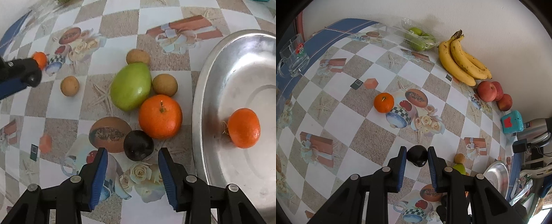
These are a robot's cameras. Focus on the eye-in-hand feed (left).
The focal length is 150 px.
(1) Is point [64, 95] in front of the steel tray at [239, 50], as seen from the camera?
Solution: No
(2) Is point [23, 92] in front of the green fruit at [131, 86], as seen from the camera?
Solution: No
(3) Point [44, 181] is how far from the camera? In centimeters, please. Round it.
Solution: 16 cm
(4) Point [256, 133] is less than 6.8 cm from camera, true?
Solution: No
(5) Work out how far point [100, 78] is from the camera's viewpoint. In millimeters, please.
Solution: 181 mm
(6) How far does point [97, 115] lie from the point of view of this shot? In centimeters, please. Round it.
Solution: 17 cm
